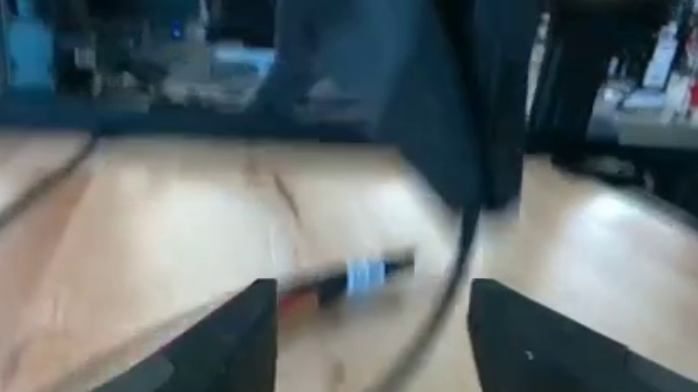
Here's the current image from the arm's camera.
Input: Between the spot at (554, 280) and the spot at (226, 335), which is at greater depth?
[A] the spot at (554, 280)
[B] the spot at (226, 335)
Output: [A]
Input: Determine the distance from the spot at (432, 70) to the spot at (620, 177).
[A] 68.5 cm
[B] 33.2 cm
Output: [B]
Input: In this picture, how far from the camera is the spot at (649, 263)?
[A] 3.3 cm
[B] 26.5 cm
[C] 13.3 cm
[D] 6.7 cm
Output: [B]
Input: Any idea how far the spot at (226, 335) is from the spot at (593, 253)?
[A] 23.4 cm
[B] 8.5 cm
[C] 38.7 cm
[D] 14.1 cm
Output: [A]
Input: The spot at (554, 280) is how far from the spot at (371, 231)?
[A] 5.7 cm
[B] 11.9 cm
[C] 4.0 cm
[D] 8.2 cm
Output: [D]
